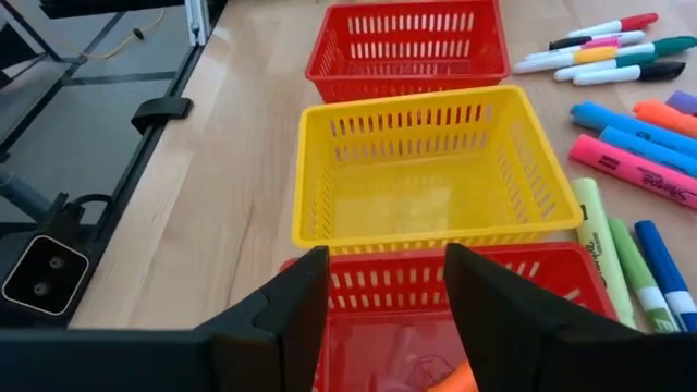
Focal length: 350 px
end effector to the purple marker located at x=681, y=101 axial:
182 mm
the orange marker located at x=655, y=112 from gripper fingertips:
282 mm
required lateral move for the red tray located at x=395, y=48:
right
lateral and vertical TCP move to the purple marker located at x=681, y=101:
right: 242 mm and up: 30 mm
tool tip to the red tray located at x=395, y=48 along axis:
280 mm
claw tip to the yellow tray located at x=429, y=170 distance:
177 mm
vertical aim offset for the red tray located at x=395, y=48, gripper frame:
up: 72 mm
